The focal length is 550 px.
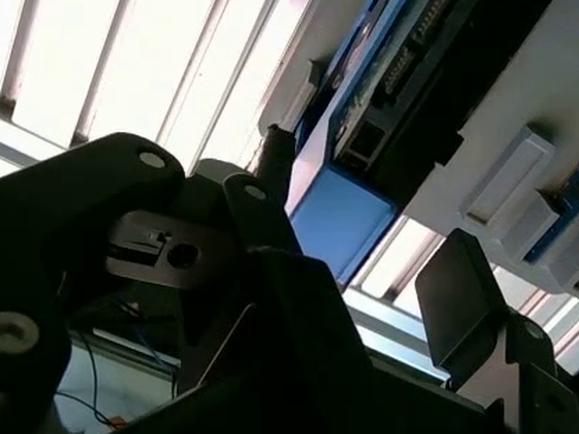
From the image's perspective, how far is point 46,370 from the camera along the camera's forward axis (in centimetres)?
6.3

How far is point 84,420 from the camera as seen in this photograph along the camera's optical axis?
1.398 m

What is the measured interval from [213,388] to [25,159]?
0.279 m

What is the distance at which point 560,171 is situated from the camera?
28.0 centimetres

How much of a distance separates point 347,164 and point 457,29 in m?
0.039

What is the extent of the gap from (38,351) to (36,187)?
0.033m

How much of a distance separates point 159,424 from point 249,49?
23.5 cm

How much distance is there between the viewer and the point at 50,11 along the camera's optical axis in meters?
0.275

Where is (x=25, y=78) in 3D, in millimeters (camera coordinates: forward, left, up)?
(291, 133, 70)

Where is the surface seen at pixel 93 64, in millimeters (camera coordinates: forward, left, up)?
(285, 97, 76)

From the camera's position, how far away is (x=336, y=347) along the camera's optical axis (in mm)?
77

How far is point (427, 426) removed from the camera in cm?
7.8

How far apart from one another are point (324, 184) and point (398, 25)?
0.150 ft

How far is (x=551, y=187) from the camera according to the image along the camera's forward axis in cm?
28.4

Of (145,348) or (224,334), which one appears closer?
(224,334)

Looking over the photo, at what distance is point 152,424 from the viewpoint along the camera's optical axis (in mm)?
65

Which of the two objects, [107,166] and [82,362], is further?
[82,362]

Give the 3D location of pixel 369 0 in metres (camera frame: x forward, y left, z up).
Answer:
(0.239, -0.035, 0.093)

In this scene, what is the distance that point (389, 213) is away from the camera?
0.134 metres

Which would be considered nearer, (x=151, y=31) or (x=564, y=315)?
(x=151, y=31)

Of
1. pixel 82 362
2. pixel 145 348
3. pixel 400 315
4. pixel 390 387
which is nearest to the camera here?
pixel 390 387

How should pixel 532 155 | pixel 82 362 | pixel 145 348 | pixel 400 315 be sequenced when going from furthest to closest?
pixel 82 362 > pixel 145 348 > pixel 400 315 > pixel 532 155

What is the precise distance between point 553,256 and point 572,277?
1.9 cm
